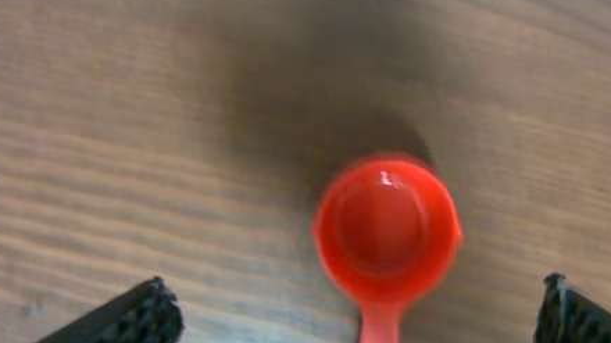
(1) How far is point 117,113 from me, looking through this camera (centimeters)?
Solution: About 23.8 centimeters
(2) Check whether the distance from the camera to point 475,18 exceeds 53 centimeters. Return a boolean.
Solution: False
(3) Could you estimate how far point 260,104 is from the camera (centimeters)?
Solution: About 23.9 centimeters
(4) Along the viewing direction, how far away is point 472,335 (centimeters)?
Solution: About 22.6 centimeters
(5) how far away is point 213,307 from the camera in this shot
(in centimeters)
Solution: About 22.8 centimeters
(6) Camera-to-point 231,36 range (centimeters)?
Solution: About 24.3 centimeters
